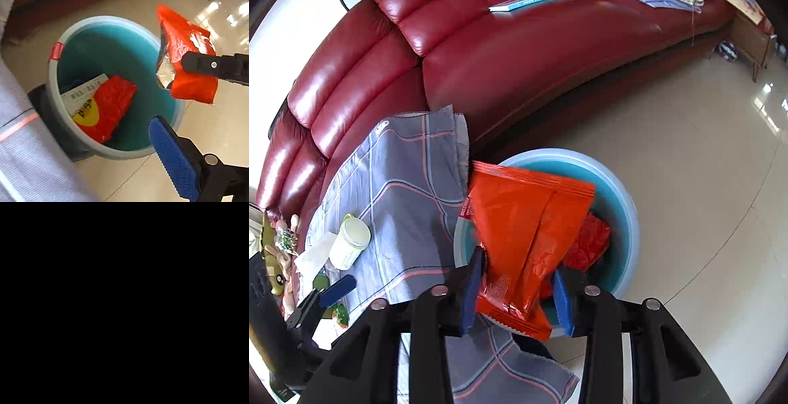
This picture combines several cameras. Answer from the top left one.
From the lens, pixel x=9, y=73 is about 17.3 centimetres away.
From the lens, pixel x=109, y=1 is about 94.1 centimetres away.
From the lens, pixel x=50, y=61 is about 24.5 centimetres away.
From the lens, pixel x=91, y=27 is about 30.7 centimetres away.
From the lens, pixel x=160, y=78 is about 20.7 centimetres away.
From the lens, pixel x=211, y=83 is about 19.2 centimetres away.
